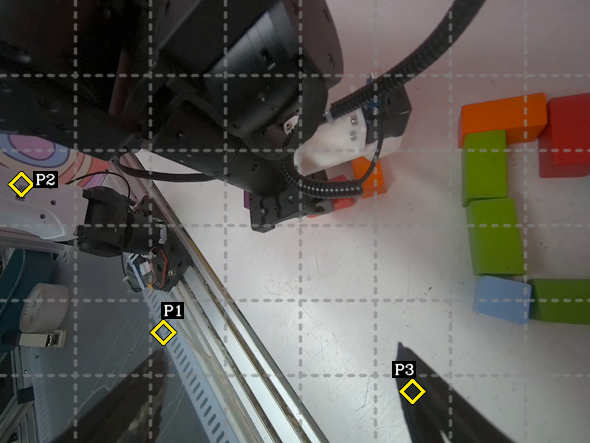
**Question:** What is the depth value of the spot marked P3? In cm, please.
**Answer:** In camera coordinates, the spot marked P3 has a depth of 8.9 cm.

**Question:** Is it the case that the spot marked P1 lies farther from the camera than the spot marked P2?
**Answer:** Yep

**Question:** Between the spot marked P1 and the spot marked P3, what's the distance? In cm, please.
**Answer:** A string stretched from the spot marked P1 to the spot marked P3 would measure 41.7 cm.

